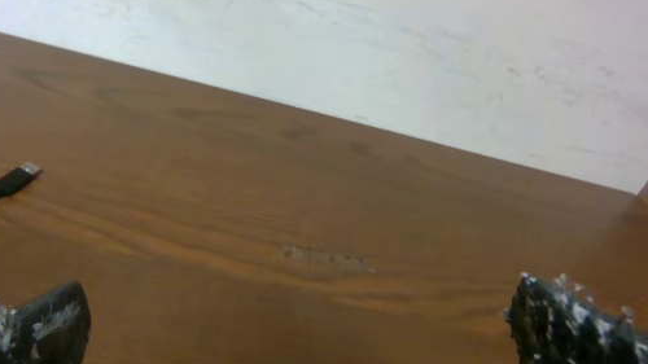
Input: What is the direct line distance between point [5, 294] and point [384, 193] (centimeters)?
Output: about 34.8 centimeters
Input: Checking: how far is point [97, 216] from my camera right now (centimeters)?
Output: about 32.0 centimeters
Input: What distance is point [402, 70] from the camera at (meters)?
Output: about 0.565 meters
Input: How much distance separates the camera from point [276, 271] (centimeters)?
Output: about 32.8 centimeters
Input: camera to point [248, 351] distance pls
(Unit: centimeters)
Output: about 26.4 centimeters
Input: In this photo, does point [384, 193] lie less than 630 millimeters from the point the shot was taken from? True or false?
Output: true
